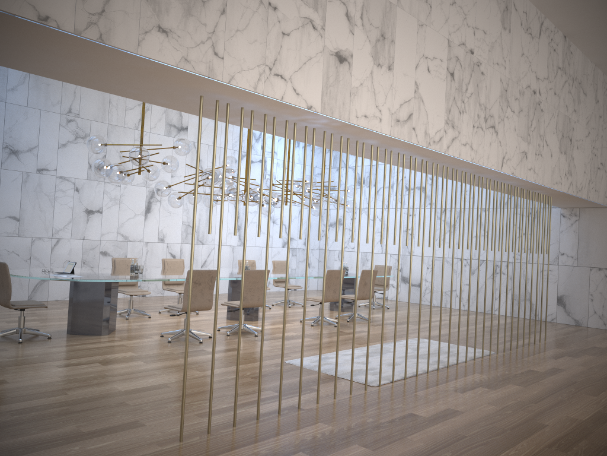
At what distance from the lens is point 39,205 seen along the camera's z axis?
10310mm

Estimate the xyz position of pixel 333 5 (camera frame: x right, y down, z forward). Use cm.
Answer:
(25, -185, 437)

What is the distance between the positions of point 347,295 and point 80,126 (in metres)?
6.47

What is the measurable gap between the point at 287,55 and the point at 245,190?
5.65 meters

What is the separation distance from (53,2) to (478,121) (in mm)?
4949

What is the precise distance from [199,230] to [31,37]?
10.2 metres

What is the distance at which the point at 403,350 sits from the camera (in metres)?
7.29

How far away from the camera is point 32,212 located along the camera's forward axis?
33.6ft

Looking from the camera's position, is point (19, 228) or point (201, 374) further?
point (19, 228)

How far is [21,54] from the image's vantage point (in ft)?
10.6

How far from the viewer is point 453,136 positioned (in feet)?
19.3

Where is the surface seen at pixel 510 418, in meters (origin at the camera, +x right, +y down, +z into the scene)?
(1.82, 1.67, 4.63)

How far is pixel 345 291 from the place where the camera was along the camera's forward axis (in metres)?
11.4

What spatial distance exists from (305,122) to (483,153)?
2843mm

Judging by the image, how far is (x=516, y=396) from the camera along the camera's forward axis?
5.35 metres

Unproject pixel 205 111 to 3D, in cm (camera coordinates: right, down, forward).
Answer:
(-83, -98, 443)

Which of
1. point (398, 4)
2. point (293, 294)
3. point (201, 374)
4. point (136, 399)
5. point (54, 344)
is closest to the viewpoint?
point (136, 399)

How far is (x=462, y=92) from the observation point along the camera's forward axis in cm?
601

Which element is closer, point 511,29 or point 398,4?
point 398,4

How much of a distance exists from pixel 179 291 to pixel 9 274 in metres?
3.39

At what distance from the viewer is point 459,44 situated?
19.5ft

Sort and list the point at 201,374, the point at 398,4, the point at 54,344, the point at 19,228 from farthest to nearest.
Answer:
the point at 19,228, the point at 54,344, the point at 201,374, the point at 398,4

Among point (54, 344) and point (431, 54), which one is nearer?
point (431, 54)
